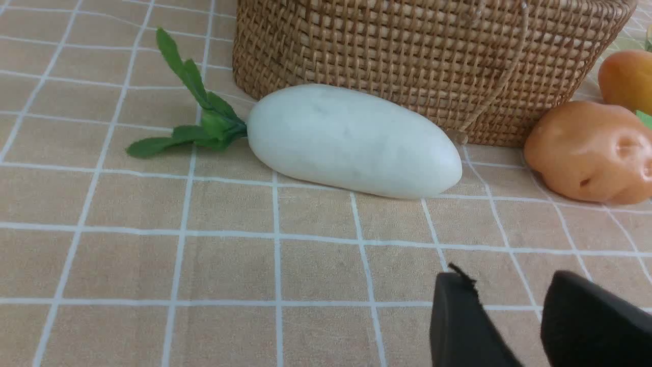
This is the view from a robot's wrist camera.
Say how far the surface at (261, 32) is from the surface at (80, 33). (Unit: meters)
Answer:
0.15 metres
Tell me the distance from the viewpoint to the surface at (265, 77). (Unit: meters)
Answer:
0.31 metres
Check whether the surface at (153, 84) lies at a greater depth than the surface at (290, 26).
Answer:
yes
Is the surface at (627, 243) at less than 0.6 metres from the camera?
Answer:
yes
what is distance of the surface at (35, 42) to the camera
(Unit: meters)
Answer:
0.32 metres
Tell me whether the surface at (261, 32) is closer to the camera than the surface at (80, 33).
Answer:
yes
